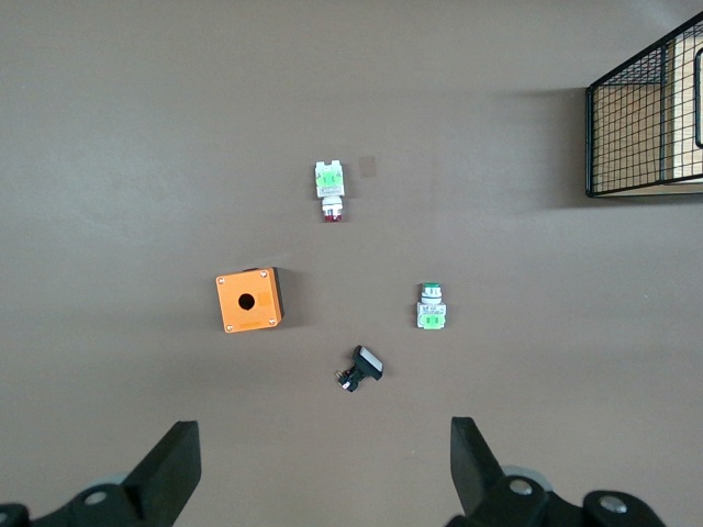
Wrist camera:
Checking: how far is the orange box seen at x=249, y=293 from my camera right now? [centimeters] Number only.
56.3
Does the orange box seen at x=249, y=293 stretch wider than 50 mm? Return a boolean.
True
